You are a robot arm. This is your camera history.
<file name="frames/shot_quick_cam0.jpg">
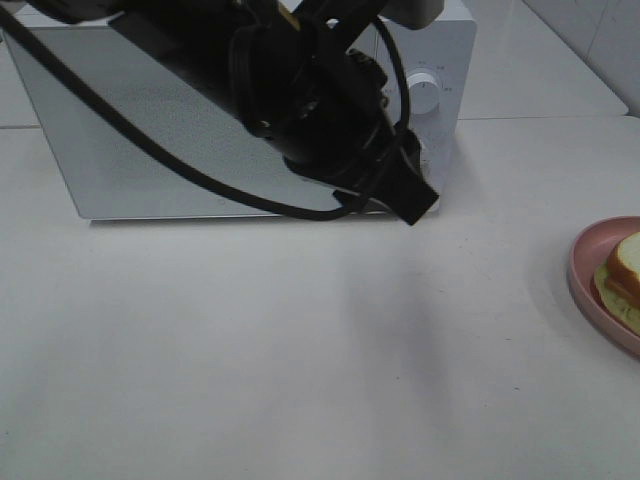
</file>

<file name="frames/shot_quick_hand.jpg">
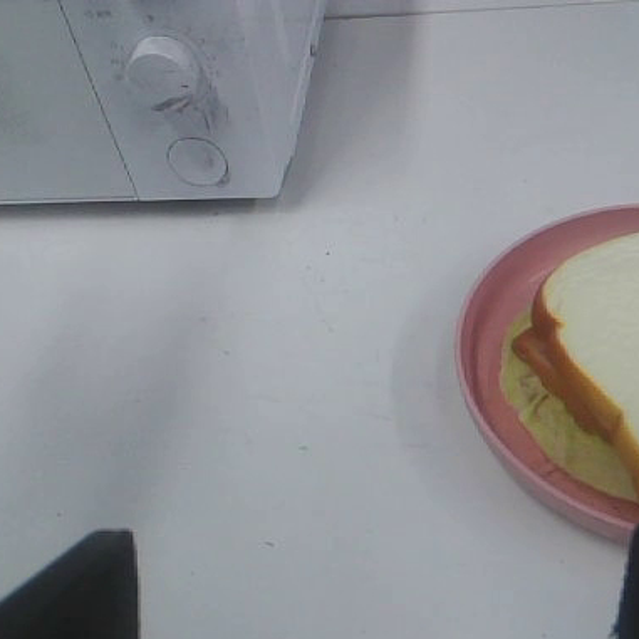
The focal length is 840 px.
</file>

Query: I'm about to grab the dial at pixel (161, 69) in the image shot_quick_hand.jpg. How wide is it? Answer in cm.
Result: 3.9
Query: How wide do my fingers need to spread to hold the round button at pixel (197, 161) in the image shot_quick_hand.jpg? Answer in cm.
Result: 3.6
